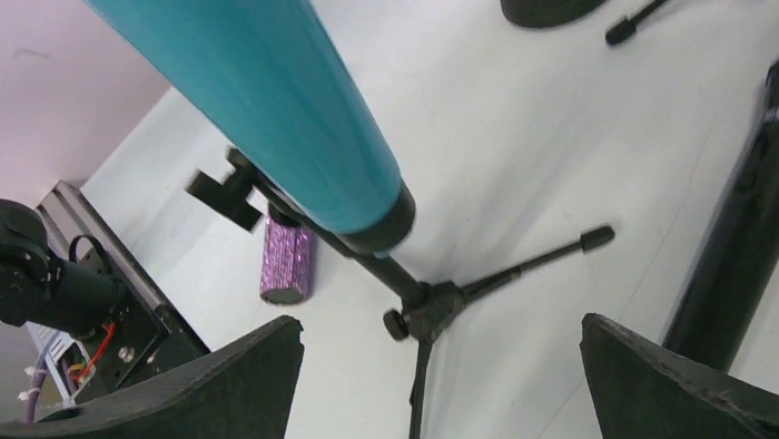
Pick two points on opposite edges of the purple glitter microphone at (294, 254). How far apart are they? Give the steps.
True size ~ 4.0 cm
Edge pixels: (263, 253), (314, 256)
Size in the image = sqrt((314 - 263)**2 + (256 - 253)**2) = 51 px
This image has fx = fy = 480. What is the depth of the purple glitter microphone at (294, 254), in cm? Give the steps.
Distance from the camera = focal length * true size / size in the image = 480 * 4.0 / 51 = 37.6 cm
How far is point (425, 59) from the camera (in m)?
0.462
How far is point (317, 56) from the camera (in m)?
0.100
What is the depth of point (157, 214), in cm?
53.5
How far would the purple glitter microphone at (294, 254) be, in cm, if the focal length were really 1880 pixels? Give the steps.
Distance from the camera = focal length * true size / size in the image = 1880 * 4.0 / 51 = 147.5 cm
